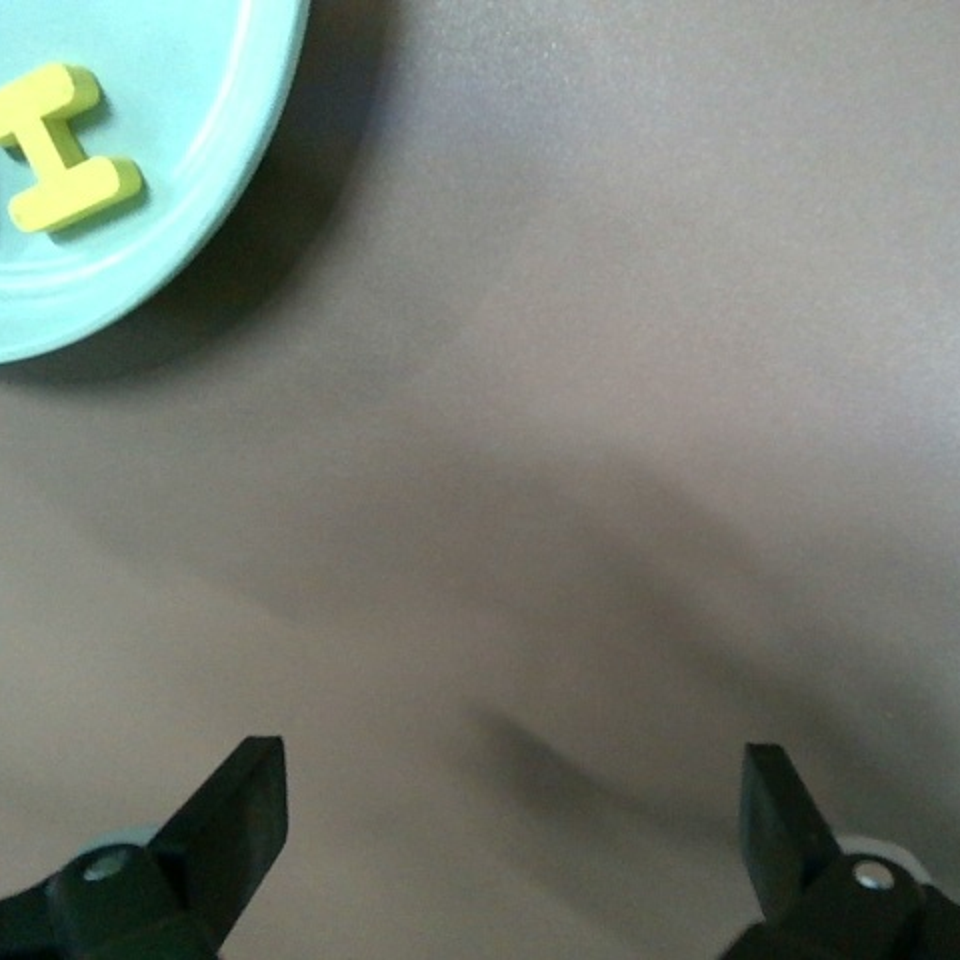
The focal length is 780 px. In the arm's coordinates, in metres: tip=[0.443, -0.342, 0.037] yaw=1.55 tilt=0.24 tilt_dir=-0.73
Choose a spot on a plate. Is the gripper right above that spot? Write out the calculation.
Plate: pixel (191, 71)
Going straight down, the gripper lands at: (551, 676)
Error right in the image ≈ -0.077 m
Error up in the image ≈ 0.149 m
Image right, in the arm's axes = (cos(yaw), sin(yaw)) = (cos(1.55), sin(1.55)) = (0.021, 1.000)
Image up, in the arm's axes = (-sin(yaw), cos(yaw)) = (-1.000, 0.021)
Move = error right × image right + error up × image up = -0.077 × (0.021, 1.000) + 0.149 × (-1.000, 0.021) = (-0.151, -0.074) m
Goal = tip + move = (0.443, -0.342) + (-0.151, -0.074) = (0.292, -0.416) m
Distance to move = √((-0.151)² + (-0.074)²) = 0.168 m
Lined up (within 0.02 m)? 0.168 ≥ 0.02, so no
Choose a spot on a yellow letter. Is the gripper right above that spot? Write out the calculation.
Yellow letter: pixel (23, 115)
Going straight down, the gripper lands at: (551, 676)
Error right in the image ≈ -0.115 m
Error up in the image ≈ 0.141 m
Image right, in the arm's axes = (cos(yaw), sin(yaw)) = (cos(1.55), sin(1.55)) = (0.021, 1.000)
Image up, in the arm's axes = (-sin(yaw), cos(yaw)) = (-1.000, 0.021)
Move = error right × image right + error up × image up = -0.115 × (0.021, 1.000) + 0.141 × (-1.000, 0.021) = (-0.143, -0.112) m
Goal = tip + move = (0.443, -0.342) + (-0.143, -0.112) = (0.300, -0.454) m
Distance to move = √((-0.143)² + (-0.112)²) = 0.182 m
Lined up (within 0.02 m)? 0.182 ≥ 0.02, so no
